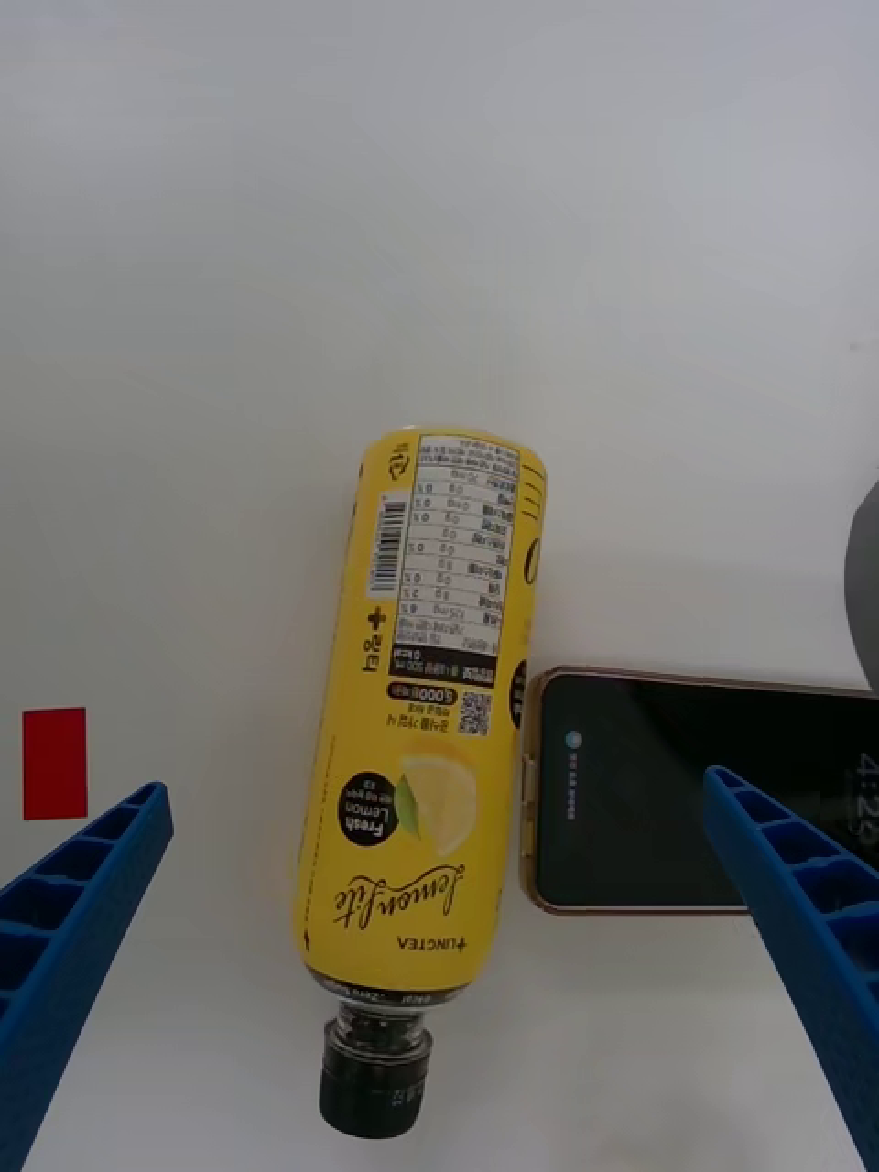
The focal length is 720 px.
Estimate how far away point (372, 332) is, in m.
0.284
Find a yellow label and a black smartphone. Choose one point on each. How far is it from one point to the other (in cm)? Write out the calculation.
Yellow label: at (431, 733), depth ~ 20.1 cm
Black smartphone: at (645, 792), depth ~ 24.2 cm
Difference in the image plane ~ 7.7 cm
Depth difference = 24.2 - 20.1 = 4.1 cm
Distance = sqrt(difference in the image plane**2 + depth difference**2) = sqrt(7.7**2 + 4.1**2) = 8.7 cm
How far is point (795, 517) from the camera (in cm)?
32.1
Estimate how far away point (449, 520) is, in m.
0.211
